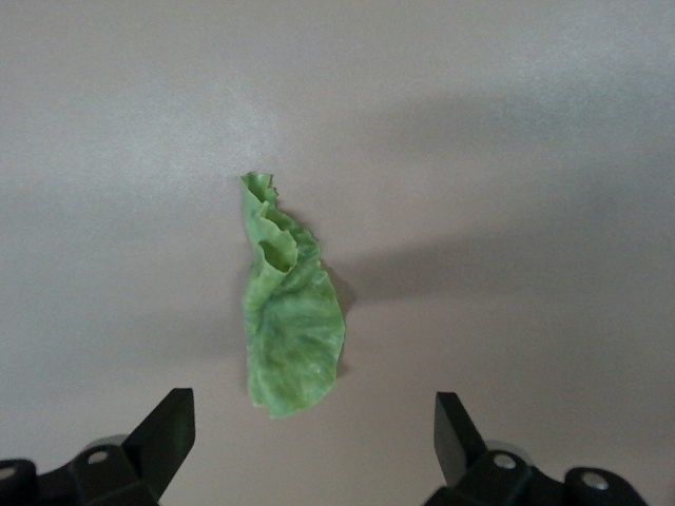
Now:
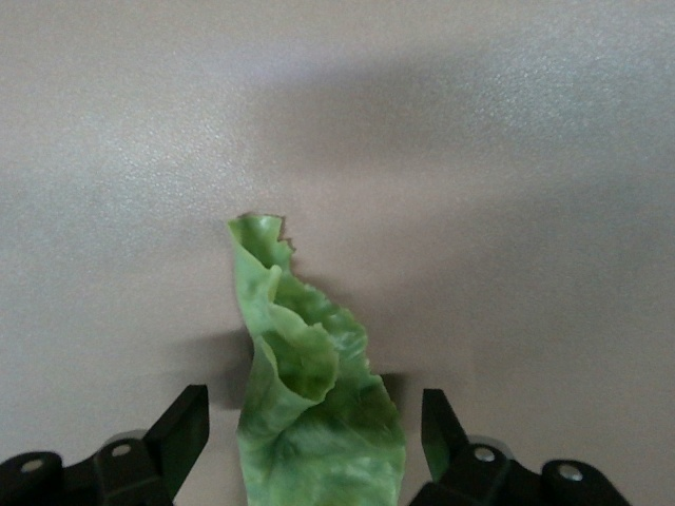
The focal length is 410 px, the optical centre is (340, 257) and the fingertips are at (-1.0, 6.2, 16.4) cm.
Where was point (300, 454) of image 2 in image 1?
[278, 319]
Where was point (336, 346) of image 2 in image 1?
[300, 253]
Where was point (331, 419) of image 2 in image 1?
[297, 296]
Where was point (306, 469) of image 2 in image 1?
[282, 328]
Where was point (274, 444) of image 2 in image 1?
[263, 309]
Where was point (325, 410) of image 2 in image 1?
[293, 290]
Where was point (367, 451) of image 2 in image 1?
[320, 323]
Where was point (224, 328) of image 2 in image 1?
[236, 242]
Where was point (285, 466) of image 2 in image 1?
[269, 325]
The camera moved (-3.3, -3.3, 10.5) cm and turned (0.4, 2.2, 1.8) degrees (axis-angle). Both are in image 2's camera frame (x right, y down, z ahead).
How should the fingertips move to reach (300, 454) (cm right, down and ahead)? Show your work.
Match in image 1: (278, 319)
Lens distortion: small
Without the rotation = (278, 319) rotated by (-0.4, -2.2, -1.8) degrees = (264, 325)
Parallax in y = 325 − 454 = -129 px
Pixels from centre = 325 − 257 = 68 px
Depth = (focal length × move down − pixels from centre × move ahead) ÷ parallax = (410 × (-3.3) − 68 × 10.5) ÷ (-129) = (-1353 − 714) ÷ (-129) = -2067 ÷ (-129) = 16.0 cm
Right of the camera = (x − centre x) × depth ÷ focal length = (300 − 340) × 16.0 ÷ 410 = -1.6 cm
Down from the camera = (y − centre y) × depth ÷ focal length = (454 − 257) × 16.0 ÷ 410 = 7.7 cm
From the fingertips = (right, down, depth) − fingertips = (-1.6, 7.7, 16.0) − (-1.0, 6.2, 16.4) = (-0.6, 1.5, -0.4) cm
Would closing now pinch that exact spot? maybe
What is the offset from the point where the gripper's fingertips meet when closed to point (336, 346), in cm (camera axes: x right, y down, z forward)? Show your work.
Match in image 1: (300, 253)
Lens distortion: small
Without the rotation = (300, 253) rotated by (-0.4, -2.2, -1.8) degrees = (284, 257)
Parallax in y = 257 − 346 = -89 px
Pixels from centre = 257 − 257 = 0 px
Depth = (focal length × move down − pixels from centre × move ahead) ÷ parallax = (410 × (-3.3) − 0 × 10.5) ÷ (-89) = (-1353 − 0) ÷ (-89) = -1353 ÷ (-89) = 15.2 cm
Right of the camera = (x − centre x) × depth ÷ focal length = (336 − 340) × 15.2 ÷ 410 = -0.1 cm
Down from the camera = (y − centre y) × depth ÷ focal length = (346 − 257) × 15.2 ÷ 410 = 3.3 cm
From the fingertips = (right, down, depth) − fingertips = (-0.1, 3.3, 15.2) − (-1.0, 6.2, 16.4) = (0.9, -2.9, -1.2) cm
Would closing now pinch that exact spot? no
